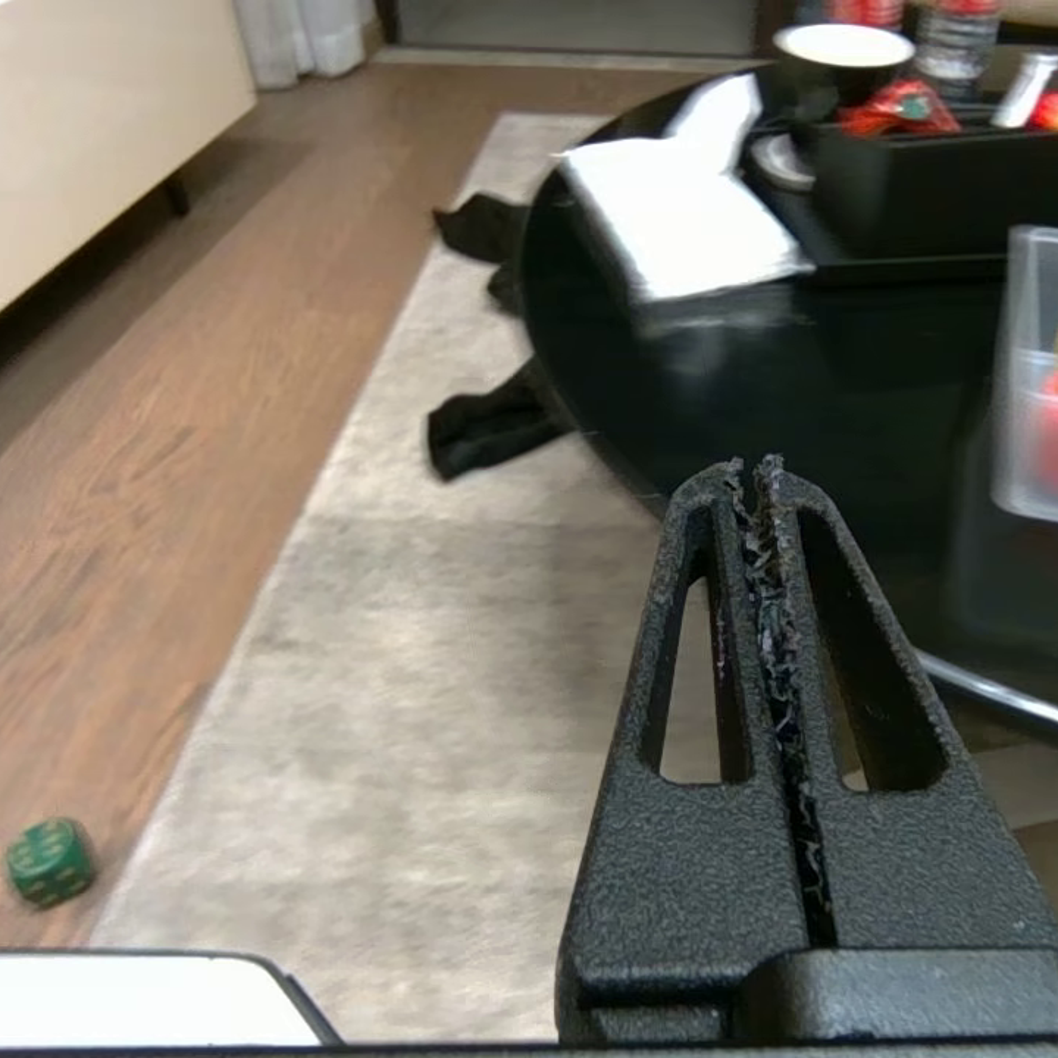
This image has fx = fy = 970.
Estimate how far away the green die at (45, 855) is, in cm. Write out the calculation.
Real size ≈ 6.5 cm
Endpoints: (33, 824), (65, 902)
Size in the image = √((65 - 33)² + (902 - 824)²) = 84 px
Distance = focal length × real size / size in the image = 970 × 6.5 / 84 = 75.1 cm
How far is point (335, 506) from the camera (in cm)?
110.0
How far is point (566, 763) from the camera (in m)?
0.85
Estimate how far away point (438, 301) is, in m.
1.43
